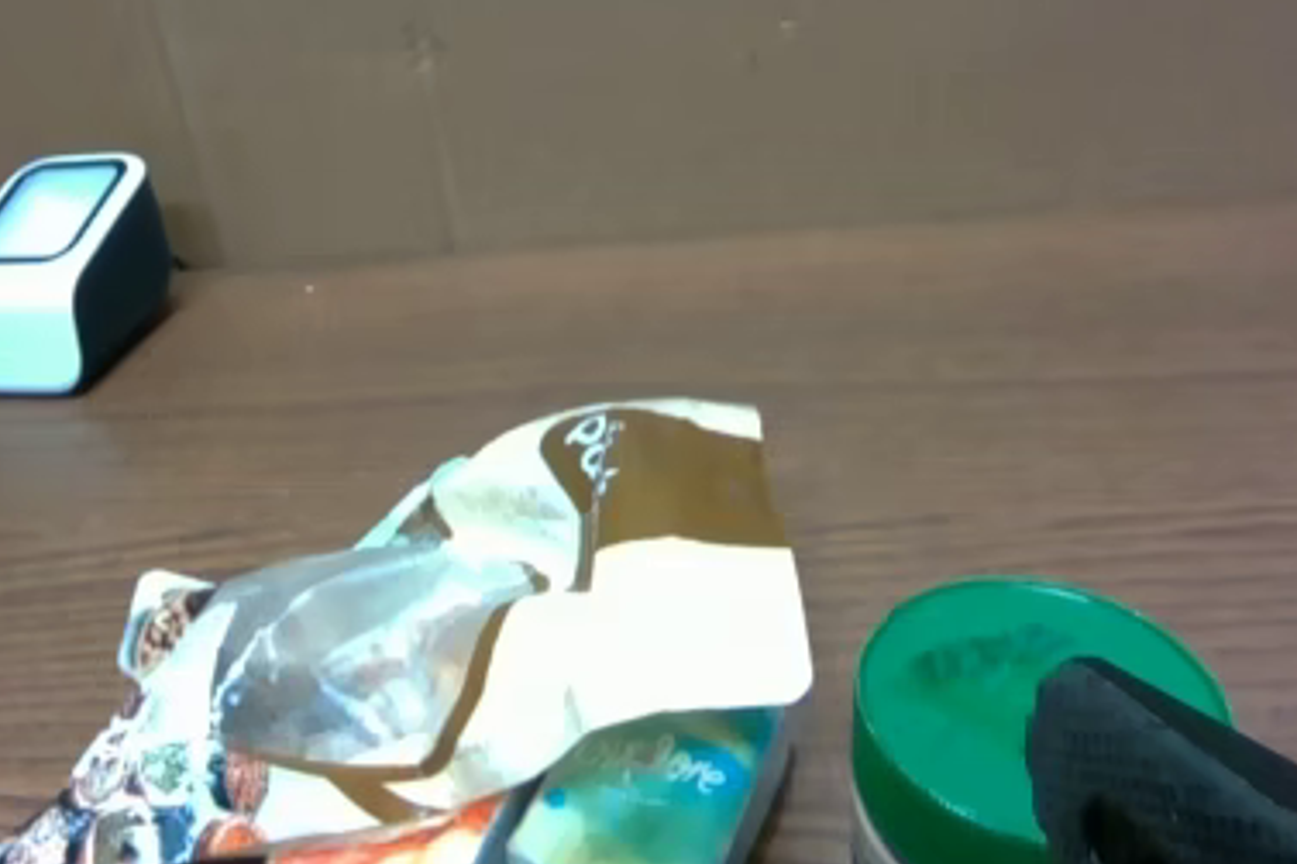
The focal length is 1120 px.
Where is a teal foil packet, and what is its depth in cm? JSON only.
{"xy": [651, 807], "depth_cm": 26.4}
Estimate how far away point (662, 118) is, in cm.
59.3
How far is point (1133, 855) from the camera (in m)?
0.08
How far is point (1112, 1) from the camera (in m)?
0.53
